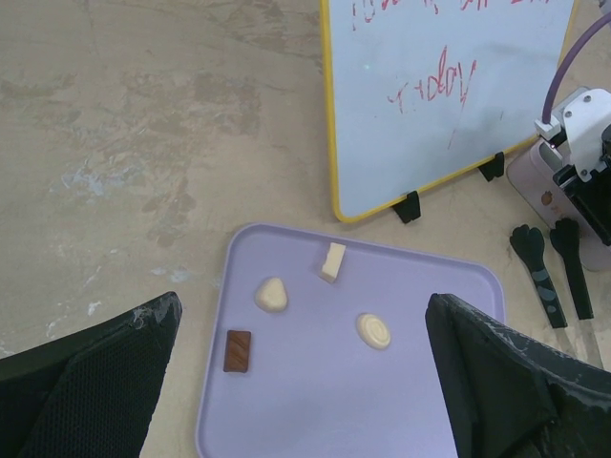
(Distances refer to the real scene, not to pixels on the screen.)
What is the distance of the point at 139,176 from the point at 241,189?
3.80 inches

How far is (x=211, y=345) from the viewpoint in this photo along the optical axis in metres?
0.357

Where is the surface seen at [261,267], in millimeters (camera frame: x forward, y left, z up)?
(400, 42, -37)

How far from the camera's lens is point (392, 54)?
1.144 ft

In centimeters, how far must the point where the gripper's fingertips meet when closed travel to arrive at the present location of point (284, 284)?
25.3

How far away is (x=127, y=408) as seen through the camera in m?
0.112

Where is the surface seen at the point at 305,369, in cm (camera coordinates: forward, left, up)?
(37.5, 0.0, -12.9)

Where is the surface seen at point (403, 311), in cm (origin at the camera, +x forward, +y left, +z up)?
(42.0, -10.2, -8.6)

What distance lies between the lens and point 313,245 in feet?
1.383

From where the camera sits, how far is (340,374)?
381 mm

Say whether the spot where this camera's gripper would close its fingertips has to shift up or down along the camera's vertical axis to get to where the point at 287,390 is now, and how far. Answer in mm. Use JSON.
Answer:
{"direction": "down", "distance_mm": 118}

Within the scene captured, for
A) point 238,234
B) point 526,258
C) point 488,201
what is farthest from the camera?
point 488,201

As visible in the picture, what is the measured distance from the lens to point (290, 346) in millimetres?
379

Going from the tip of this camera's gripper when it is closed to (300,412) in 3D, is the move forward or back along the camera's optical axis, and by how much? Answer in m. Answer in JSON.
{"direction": "forward", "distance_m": 0.213}

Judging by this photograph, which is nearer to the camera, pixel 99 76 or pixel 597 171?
pixel 597 171

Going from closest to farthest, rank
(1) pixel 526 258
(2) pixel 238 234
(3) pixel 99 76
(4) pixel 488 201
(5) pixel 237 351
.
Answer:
1. (5) pixel 237 351
2. (2) pixel 238 234
3. (3) pixel 99 76
4. (1) pixel 526 258
5. (4) pixel 488 201

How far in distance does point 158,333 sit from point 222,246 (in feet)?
0.895

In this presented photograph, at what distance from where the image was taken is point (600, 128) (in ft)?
1.140

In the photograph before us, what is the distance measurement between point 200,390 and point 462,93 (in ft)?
1.251

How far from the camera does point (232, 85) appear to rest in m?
0.474

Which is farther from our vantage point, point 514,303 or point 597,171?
point 514,303

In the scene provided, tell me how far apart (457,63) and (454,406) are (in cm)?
36.2

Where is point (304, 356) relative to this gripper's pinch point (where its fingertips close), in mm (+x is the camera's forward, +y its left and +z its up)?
(231, 3, -92)

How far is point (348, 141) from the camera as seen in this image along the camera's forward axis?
0.368 meters

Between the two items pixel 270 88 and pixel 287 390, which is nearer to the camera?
pixel 287 390

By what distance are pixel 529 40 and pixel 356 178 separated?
0.847 ft

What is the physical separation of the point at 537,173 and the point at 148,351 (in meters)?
0.492
